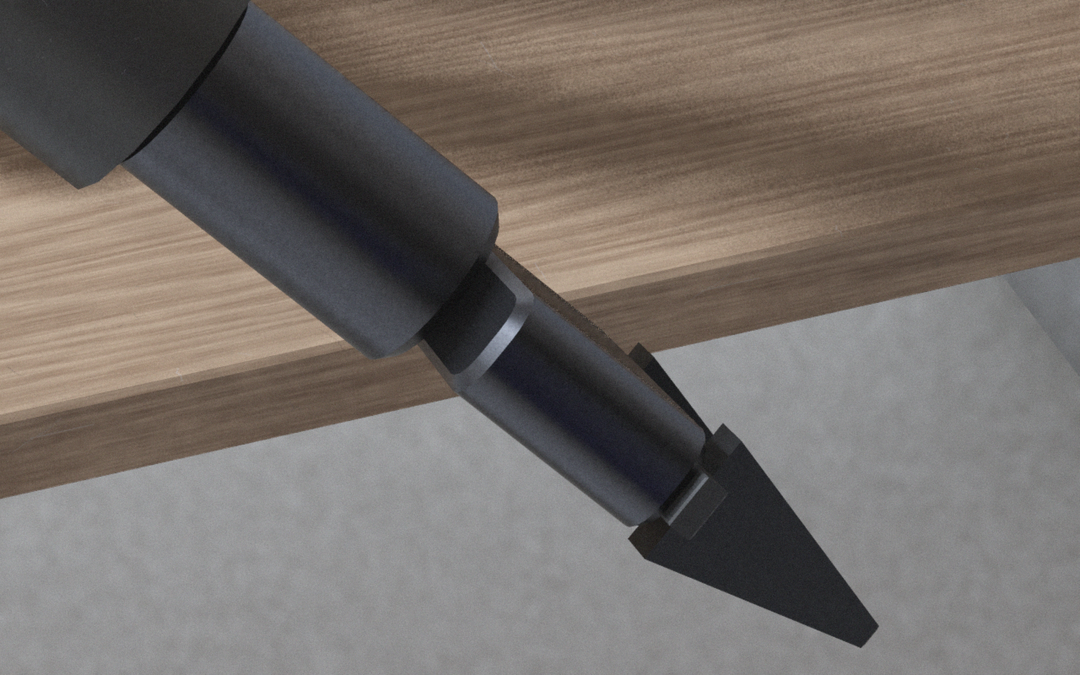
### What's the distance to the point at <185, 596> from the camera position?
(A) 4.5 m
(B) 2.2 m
B

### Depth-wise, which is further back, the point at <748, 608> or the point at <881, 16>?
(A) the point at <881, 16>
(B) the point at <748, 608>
B

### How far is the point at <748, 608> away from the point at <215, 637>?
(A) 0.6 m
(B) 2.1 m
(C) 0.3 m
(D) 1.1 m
C

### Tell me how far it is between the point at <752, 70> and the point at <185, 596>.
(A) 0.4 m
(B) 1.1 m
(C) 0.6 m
B

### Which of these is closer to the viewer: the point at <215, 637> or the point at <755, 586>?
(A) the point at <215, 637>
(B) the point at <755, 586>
B

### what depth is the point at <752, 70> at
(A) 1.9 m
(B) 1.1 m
B

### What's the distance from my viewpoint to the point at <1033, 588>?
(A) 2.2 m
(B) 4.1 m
A

